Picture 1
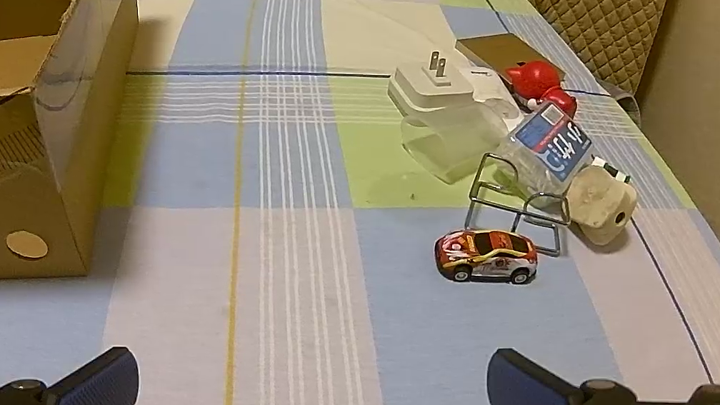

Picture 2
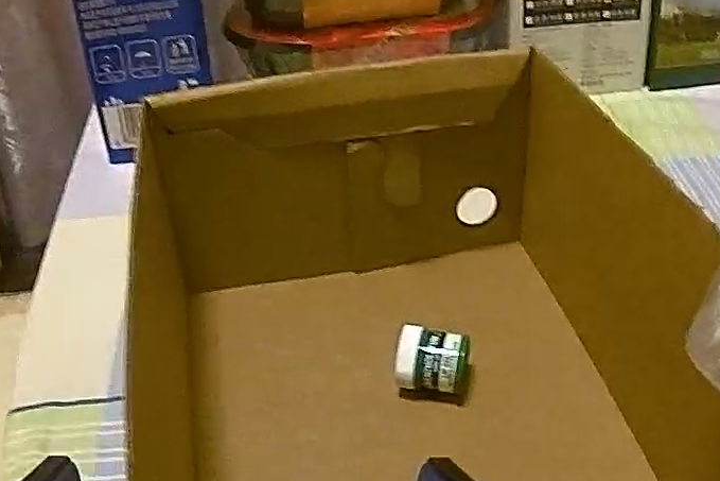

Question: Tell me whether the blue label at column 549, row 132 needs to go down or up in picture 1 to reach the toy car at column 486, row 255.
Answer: Down.

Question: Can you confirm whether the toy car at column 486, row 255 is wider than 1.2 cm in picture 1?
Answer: Yes.

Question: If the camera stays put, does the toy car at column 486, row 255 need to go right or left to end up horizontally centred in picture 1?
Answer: Left.

